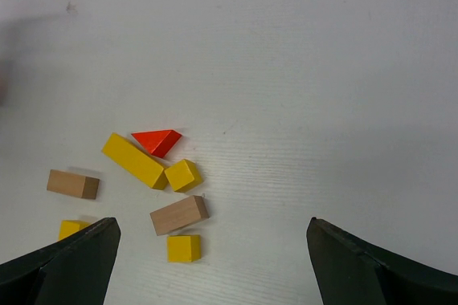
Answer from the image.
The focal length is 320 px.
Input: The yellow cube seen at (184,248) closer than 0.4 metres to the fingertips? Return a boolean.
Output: true
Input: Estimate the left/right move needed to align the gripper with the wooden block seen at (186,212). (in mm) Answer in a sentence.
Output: To be in line with the wooden block seen at (186,212), the fingertips should slide 24 millimetres to the left.
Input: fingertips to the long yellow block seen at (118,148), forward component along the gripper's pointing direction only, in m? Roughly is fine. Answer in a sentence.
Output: Depth-wise, along the approach, the long yellow block seen at (118,148) lies in front of the fingers by 0.16 metres.
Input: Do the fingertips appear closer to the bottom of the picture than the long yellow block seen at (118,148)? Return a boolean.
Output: True.
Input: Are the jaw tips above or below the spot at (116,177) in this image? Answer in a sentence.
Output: The jaw tips appear below the spot at (116,177) in the image.
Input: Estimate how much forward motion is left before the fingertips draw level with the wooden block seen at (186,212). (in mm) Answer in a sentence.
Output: Projected onto the approach axis, the distance from the fingertips to the wooden block seen at (186,212) comes to 94 millimetres.
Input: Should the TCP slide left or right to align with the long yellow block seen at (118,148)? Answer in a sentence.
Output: Aligning the TCP with the long yellow block seen at (118,148) requires a shift to the left.
